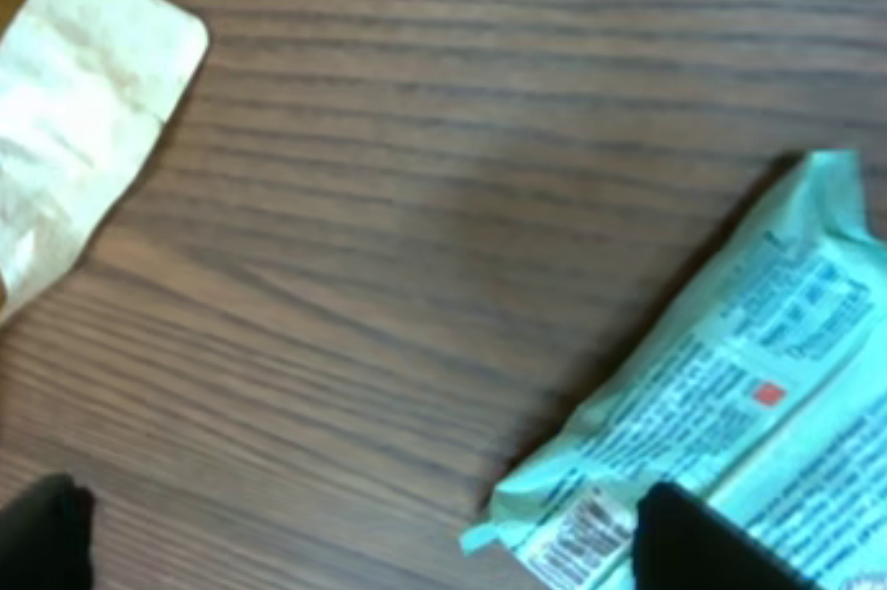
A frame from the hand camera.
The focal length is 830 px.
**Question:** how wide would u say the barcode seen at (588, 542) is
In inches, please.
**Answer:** 0.6

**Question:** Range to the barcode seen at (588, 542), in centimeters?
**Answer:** 19.2

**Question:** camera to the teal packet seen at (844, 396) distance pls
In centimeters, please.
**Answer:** 16.3

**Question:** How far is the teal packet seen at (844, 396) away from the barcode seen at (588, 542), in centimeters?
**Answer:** 6.6

